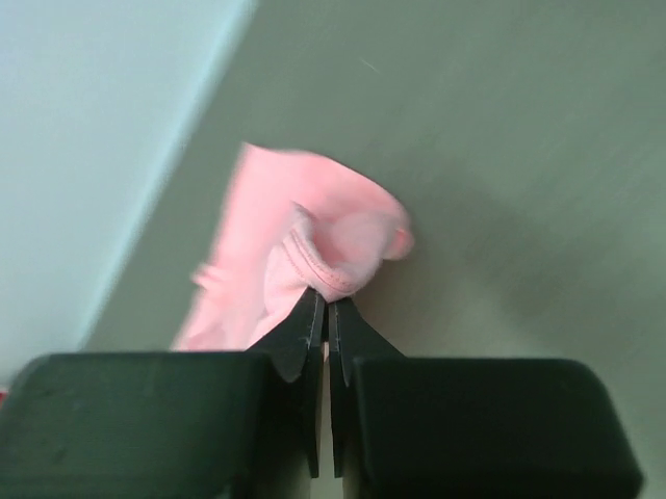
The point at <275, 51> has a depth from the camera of 450 millimeters.
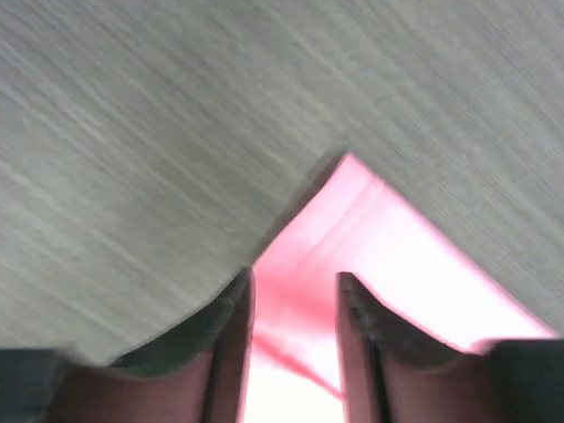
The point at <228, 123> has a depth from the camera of 196 millimeters.
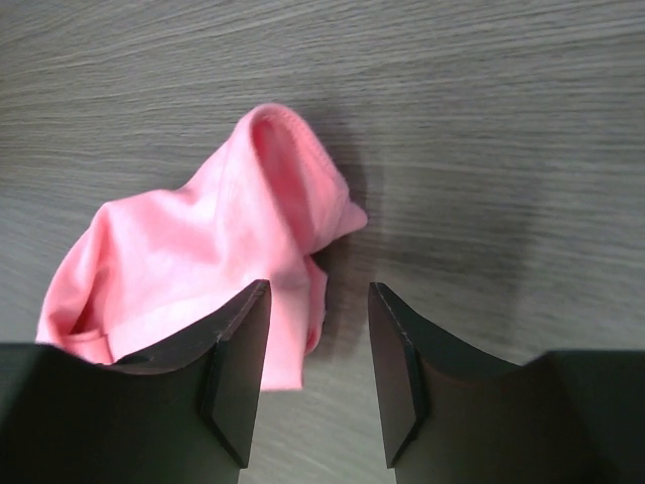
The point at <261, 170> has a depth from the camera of 145 millimeters.
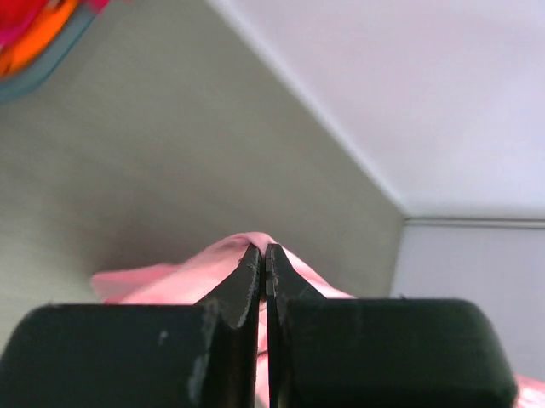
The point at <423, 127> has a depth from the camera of 641 millimeters.
